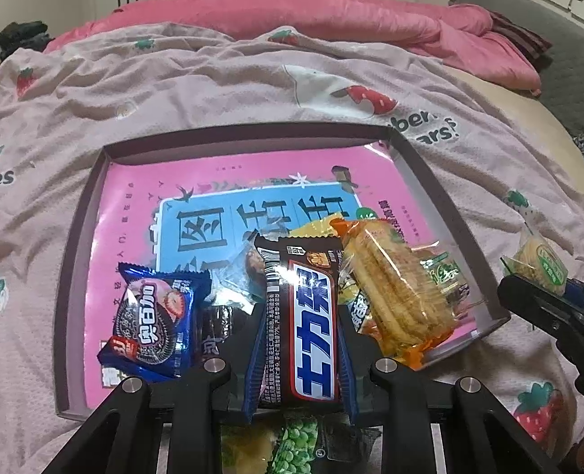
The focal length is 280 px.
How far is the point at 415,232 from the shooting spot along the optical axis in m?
0.223

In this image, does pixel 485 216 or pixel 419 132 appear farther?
pixel 419 132

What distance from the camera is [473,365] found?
158 mm

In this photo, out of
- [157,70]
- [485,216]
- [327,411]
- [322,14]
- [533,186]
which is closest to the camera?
[327,411]

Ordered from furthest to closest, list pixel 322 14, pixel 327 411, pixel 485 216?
1. pixel 322 14
2. pixel 485 216
3. pixel 327 411

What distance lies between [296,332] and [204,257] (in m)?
0.111

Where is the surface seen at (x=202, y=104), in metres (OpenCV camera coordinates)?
(-0.108, -0.159, 0.295)

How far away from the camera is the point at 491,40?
0.839 meters

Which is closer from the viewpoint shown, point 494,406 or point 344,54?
point 494,406

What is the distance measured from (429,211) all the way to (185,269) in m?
0.213

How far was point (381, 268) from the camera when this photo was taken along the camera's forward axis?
15.3cm

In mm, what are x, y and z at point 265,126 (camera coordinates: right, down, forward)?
(-26, -105, 248)

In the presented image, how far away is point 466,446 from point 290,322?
3.00 inches

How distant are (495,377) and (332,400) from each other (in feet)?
0.518

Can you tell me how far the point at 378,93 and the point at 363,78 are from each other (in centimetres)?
9.5

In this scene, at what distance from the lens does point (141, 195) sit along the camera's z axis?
0.213 m

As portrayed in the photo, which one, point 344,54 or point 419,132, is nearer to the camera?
point 419,132

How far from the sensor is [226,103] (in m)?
0.306

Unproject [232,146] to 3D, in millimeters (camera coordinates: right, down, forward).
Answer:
(-57, -86, 251)

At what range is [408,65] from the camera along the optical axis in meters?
0.438

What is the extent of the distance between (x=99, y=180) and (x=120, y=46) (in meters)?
0.356

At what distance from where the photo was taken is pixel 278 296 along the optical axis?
0.358 ft

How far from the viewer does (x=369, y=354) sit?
84mm
